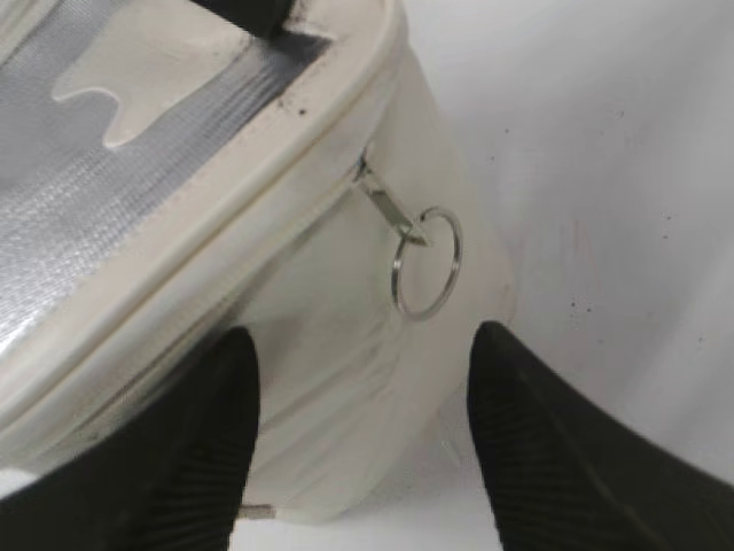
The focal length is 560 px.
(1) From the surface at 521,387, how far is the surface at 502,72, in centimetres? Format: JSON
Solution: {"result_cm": 17.7}
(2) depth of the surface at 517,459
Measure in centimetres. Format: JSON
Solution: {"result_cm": 9.1}
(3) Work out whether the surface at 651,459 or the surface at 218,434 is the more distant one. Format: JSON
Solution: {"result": "surface at 218,434"}
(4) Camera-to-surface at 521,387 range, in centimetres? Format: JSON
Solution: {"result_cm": 9.1}
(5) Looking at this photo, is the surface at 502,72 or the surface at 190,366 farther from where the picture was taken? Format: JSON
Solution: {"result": "surface at 502,72"}
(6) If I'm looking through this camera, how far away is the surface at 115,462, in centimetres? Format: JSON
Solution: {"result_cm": 7.3}
